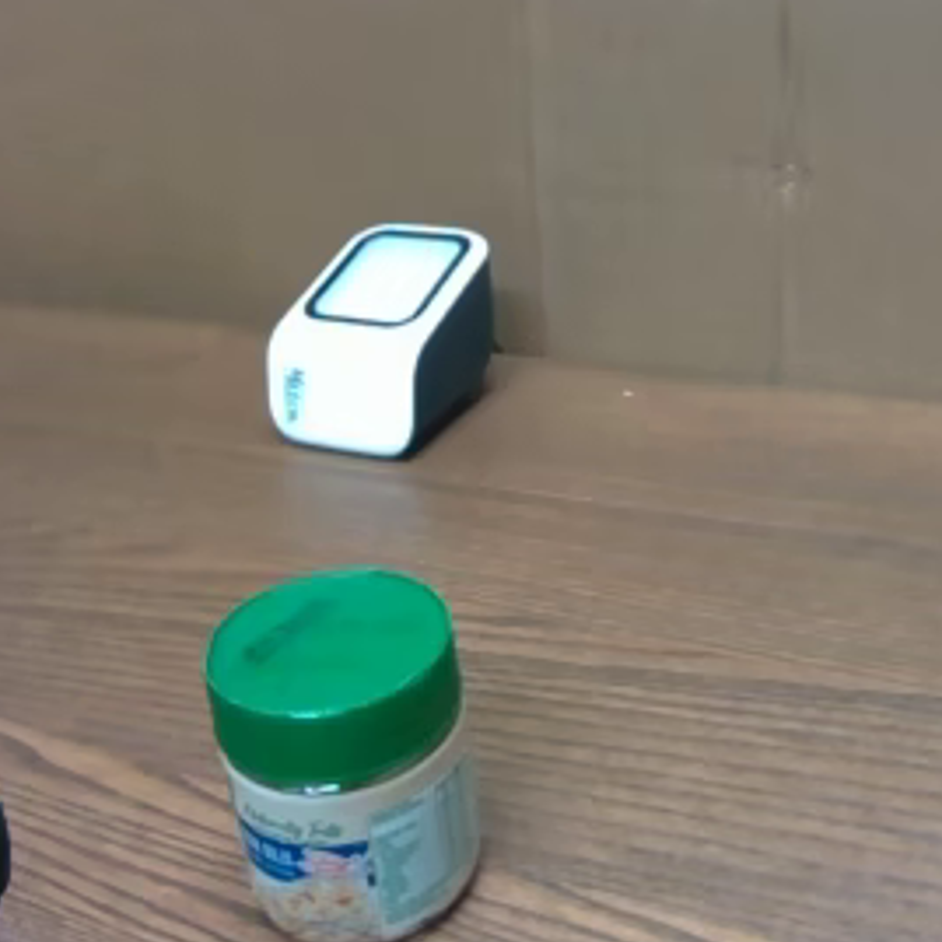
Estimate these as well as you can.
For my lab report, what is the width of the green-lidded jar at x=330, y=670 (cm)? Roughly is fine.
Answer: That'd be about 6 centimeters.
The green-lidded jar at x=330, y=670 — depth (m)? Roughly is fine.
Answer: Roughly 0.29 meters from the viewpoint.
